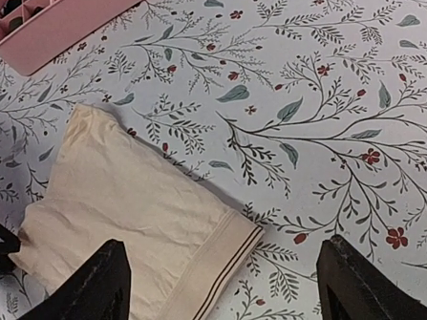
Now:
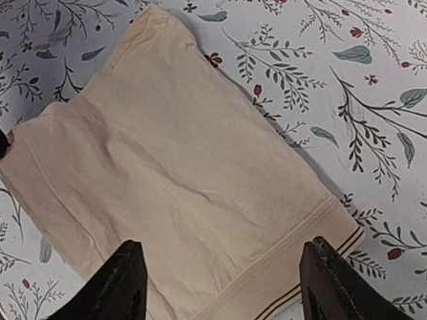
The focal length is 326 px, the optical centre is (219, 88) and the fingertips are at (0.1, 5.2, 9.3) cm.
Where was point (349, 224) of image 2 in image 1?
[246, 226]
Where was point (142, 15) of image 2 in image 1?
[74, 113]
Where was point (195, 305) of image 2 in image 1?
[152, 312]
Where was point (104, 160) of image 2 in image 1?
[71, 226]
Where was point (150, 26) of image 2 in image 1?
[81, 119]
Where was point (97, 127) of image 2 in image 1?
[63, 205]
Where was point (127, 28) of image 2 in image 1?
[66, 126]
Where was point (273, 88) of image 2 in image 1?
[176, 142]
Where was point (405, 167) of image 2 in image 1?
[292, 169]
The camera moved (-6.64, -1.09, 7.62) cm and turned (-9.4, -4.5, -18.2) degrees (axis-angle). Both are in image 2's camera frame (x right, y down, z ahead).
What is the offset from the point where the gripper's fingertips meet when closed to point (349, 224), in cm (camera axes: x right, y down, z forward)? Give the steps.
Match in image 1: (246, 226)
Lens distortion: too large to triangulate
Depth: about 18.7 cm
Right of the camera: about 8.4 cm
Down from the camera: about 8.8 cm
Offset = (right, down, depth) - fingertips = (8.4, 8.8, 18.7) - (0.1, 5.2, 9.3) = (8.3, 3.6, 9.4) cm
Between the fingers? no
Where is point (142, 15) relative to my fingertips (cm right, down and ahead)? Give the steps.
Match in image 1: (74, 113)
Lens distortion: too large to triangulate
Depth: about 29.9 cm
Right of the camera: about -7.3 cm
Down from the camera: about -6.9 cm
Offset = (right, down, depth) - fingertips = (-7.3, -6.9, 29.9) - (0.1, 5.2, 9.3) = (-7.4, -12.1, 20.6) cm
Between the fingers? no
